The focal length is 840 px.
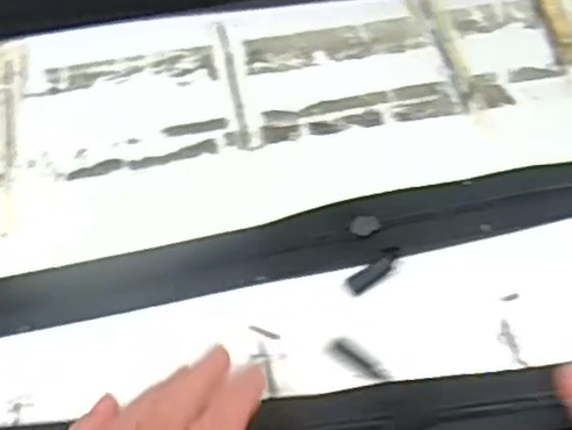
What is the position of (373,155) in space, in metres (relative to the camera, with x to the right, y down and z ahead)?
(0.046, -0.032, 0.442)

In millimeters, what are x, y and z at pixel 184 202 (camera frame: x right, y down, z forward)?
(-52, -6, 426)

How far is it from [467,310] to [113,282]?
171 millimetres

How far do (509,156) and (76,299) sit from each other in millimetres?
235

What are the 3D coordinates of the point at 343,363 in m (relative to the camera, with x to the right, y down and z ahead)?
(0.026, 0.068, 0.388)

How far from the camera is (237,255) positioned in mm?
412

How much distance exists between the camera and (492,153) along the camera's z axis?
1.466ft

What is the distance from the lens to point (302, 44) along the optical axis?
47.8 cm

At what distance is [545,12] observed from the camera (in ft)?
1.616

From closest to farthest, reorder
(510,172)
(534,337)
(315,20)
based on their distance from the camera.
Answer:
1. (534,337)
2. (510,172)
3. (315,20)

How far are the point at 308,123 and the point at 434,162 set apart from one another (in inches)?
2.76

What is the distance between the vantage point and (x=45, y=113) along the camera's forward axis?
0.450m

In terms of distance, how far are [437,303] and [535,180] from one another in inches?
3.39

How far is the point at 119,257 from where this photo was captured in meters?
0.410

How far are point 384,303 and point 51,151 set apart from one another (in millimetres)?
190

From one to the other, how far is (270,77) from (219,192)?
80mm

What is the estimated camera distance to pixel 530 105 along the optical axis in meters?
0.462

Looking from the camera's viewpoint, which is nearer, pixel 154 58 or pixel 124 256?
pixel 124 256

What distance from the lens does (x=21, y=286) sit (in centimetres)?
40.3

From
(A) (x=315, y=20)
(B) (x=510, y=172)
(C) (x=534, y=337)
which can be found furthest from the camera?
(A) (x=315, y=20)

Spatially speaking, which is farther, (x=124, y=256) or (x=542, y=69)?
(x=542, y=69)

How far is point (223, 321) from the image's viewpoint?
39.7 centimetres
